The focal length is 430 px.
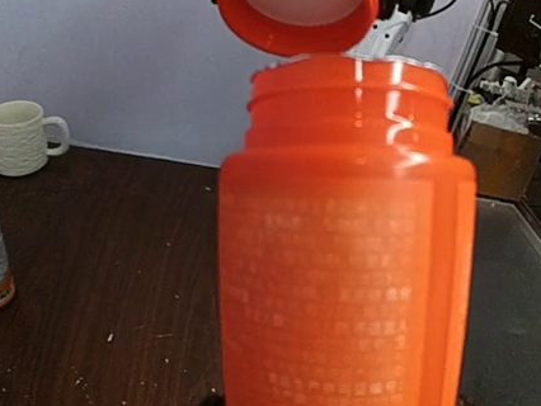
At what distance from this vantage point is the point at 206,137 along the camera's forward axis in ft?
2.446

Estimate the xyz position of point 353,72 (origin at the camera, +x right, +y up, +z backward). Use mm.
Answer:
(13, 21, -64)

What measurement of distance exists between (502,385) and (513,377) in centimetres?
2.7

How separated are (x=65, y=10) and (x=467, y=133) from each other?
0.756 m

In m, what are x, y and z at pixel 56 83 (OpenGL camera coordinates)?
(-0.387, 0.209, -0.684)

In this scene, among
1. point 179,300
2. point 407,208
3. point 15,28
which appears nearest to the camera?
point 407,208

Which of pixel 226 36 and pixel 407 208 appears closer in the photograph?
pixel 407 208

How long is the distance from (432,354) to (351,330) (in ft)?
0.052

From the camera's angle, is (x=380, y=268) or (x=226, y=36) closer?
(x=380, y=268)

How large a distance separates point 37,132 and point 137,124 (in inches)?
7.65

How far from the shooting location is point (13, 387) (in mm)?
331

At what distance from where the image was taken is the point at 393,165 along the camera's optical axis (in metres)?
0.062

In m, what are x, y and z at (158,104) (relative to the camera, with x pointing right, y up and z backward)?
(-0.196, 0.167, -0.710)

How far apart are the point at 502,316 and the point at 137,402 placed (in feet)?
1.600

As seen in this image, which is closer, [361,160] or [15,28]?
[361,160]

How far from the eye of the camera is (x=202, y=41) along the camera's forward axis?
65.3cm

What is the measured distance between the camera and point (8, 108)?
586 mm

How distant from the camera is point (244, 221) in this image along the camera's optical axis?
0.235ft

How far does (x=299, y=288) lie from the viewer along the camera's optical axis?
0.065m

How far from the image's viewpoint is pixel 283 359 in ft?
0.220

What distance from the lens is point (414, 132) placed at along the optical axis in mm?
65

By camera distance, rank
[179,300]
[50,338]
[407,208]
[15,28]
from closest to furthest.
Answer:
1. [407,208]
2. [50,338]
3. [179,300]
4. [15,28]
